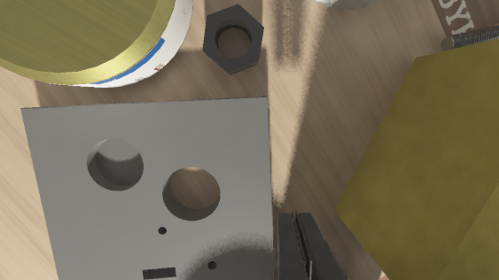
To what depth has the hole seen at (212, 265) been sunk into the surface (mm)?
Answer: Approximately 5 millimetres
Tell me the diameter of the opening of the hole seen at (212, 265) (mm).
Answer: Approximately 5 millimetres
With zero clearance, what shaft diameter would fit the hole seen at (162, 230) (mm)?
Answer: Approximately 4 millimetres
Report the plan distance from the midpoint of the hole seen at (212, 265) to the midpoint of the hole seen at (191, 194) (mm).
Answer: Approximately 41 millimetres
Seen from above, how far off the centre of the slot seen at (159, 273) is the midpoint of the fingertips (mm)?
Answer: Approximately 75 millimetres
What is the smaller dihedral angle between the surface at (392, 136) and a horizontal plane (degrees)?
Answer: Approximately 90°
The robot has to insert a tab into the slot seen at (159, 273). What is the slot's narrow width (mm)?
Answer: Approximately 6 millimetres
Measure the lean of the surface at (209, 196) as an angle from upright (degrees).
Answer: Approximately 90°
